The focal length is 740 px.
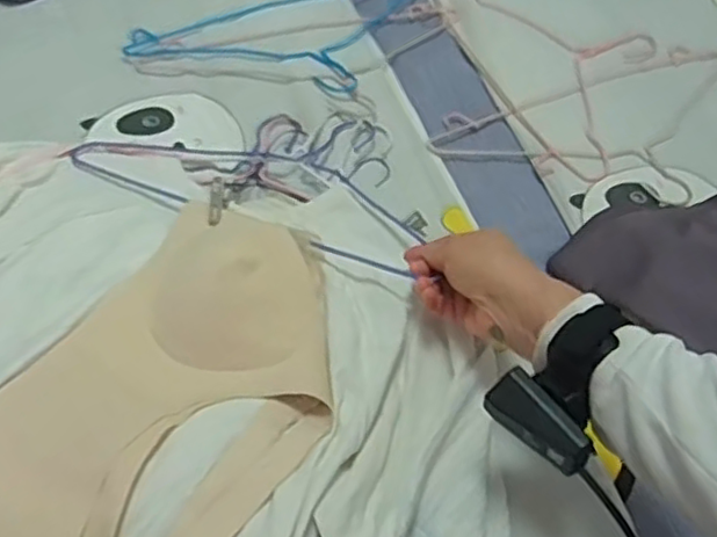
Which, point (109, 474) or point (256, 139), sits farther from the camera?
point (256, 139)

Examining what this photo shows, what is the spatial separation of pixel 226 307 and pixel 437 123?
35.2 centimetres

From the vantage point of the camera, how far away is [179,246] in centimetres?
64.1

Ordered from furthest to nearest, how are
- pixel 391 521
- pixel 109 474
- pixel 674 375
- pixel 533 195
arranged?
pixel 533 195 > pixel 109 474 > pixel 391 521 > pixel 674 375

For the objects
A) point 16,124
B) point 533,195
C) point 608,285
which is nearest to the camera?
point 608,285

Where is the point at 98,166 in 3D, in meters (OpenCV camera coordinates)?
(-0.238, -0.094, 0.731)

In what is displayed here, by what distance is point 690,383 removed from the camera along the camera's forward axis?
1.275ft

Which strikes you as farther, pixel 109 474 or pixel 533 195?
pixel 533 195

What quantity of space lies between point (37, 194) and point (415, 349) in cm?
38.4

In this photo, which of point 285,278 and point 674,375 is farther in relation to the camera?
point 285,278

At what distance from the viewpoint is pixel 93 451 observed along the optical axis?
54.8 centimetres

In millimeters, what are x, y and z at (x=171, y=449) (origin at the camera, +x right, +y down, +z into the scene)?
(-131, 129, 541)

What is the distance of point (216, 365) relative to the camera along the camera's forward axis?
567 mm

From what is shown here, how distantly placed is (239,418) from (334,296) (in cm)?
12.0

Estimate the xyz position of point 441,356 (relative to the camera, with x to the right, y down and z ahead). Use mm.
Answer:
(65, 68, 570)

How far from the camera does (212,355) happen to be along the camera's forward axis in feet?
1.88

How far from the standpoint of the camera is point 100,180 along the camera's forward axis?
2.348 ft

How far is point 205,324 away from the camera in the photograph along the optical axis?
0.58 m

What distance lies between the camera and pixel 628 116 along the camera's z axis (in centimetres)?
78.3

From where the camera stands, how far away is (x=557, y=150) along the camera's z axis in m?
0.76

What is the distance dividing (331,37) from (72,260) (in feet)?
1.40

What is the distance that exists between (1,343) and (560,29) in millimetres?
707

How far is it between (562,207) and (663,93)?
0.21m
